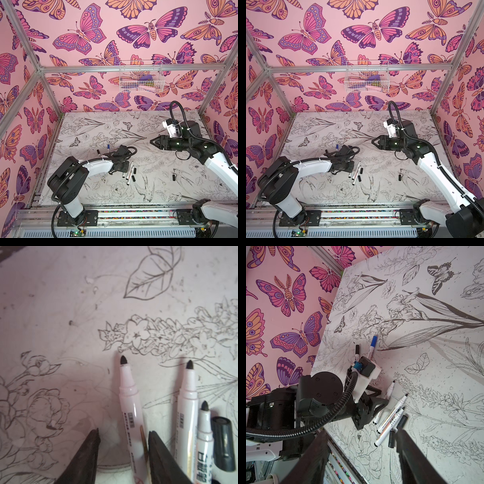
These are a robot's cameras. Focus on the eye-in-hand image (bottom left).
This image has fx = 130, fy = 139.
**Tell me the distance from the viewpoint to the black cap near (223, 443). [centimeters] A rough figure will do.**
Around 10 cm.

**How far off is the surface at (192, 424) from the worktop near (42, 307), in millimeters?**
Around 125 mm.

